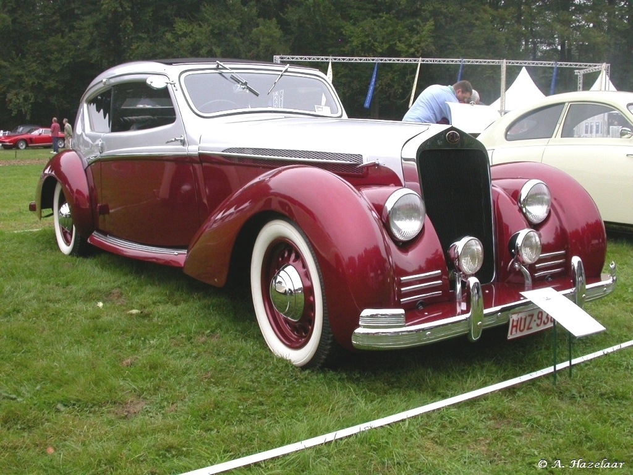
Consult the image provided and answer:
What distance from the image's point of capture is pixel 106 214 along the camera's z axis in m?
5.23

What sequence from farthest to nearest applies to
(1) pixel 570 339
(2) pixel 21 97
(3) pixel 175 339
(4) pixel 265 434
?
1. (2) pixel 21 97
2. (3) pixel 175 339
3. (1) pixel 570 339
4. (4) pixel 265 434

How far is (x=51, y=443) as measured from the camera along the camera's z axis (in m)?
2.49

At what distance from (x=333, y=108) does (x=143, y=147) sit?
1.55m

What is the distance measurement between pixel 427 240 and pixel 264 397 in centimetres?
106

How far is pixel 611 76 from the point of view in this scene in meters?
38.2

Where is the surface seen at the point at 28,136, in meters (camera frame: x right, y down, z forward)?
(-14.43, -5.03, 31.33)

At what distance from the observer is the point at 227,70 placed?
4.72 metres

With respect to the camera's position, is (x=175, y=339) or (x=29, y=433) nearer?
(x=29, y=433)

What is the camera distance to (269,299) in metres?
3.42

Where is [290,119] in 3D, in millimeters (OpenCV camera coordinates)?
(-187, -844, 4465)

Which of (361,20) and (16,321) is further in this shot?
(361,20)

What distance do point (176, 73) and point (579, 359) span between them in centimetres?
329

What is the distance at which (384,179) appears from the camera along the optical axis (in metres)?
3.30

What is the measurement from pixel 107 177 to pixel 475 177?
123 inches

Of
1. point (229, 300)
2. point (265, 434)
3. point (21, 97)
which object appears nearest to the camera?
point (265, 434)

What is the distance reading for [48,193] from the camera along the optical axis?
6.12 metres

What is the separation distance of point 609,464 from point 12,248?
5496 millimetres

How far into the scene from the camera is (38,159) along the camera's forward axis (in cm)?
2239

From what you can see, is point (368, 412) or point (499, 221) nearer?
point (368, 412)

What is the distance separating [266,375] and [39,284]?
249 cm

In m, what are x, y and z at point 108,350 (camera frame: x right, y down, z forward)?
(-1.14, 0.62, 3.45)

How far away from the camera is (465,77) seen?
32.9m
